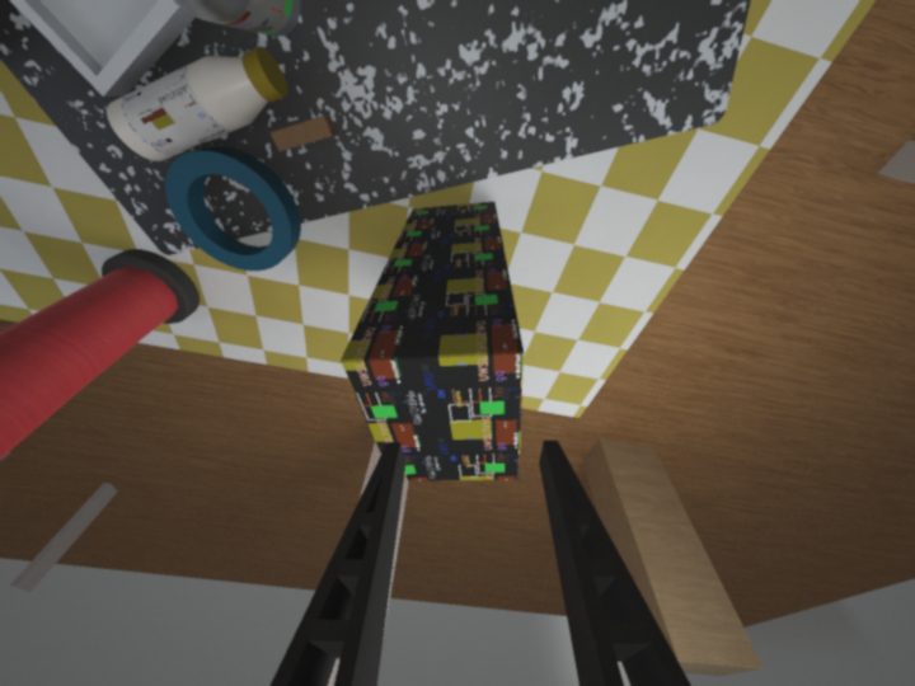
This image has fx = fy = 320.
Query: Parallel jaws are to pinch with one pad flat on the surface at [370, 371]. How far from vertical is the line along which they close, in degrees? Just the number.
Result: 0
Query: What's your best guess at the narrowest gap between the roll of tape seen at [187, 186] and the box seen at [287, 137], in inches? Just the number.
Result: 1
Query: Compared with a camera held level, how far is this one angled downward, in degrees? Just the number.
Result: 51
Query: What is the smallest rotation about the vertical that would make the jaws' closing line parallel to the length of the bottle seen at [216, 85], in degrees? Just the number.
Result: 15
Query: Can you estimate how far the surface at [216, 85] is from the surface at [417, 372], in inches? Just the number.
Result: 10
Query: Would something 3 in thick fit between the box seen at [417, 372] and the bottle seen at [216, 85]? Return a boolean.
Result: true
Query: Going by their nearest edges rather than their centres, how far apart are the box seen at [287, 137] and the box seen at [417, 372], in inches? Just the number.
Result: 3
